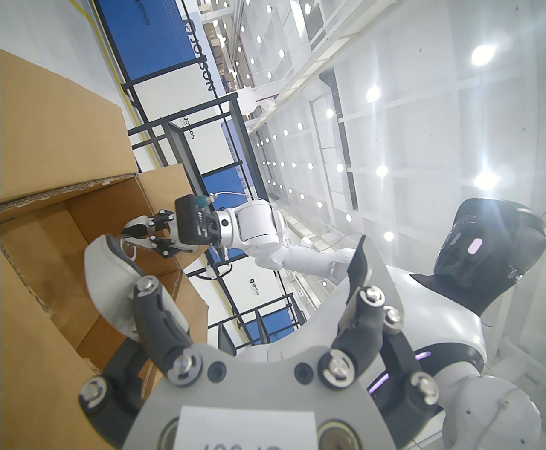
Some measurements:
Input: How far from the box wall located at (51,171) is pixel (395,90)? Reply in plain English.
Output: Between pixel (395,90) and the box wall located at (51,171), the distance is 550 cm.
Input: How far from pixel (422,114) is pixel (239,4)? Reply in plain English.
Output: Between pixel (239,4) and pixel (422,114), the distance is 575 cm.
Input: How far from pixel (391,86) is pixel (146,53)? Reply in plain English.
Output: Between pixel (146,53) and pixel (391,86), the distance is 444 cm.
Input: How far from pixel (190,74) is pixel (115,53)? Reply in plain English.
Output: Between pixel (115,53) and pixel (190,74), the distance is 91 cm.
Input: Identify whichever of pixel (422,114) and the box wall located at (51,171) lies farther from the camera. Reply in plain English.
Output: In terms of distance to the camera, between pixel (422,114) and the box wall located at (51,171) the larger belongs to pixel (422,114).
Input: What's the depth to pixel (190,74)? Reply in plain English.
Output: The range from the camera to pixel (190,74) is 253 cm.
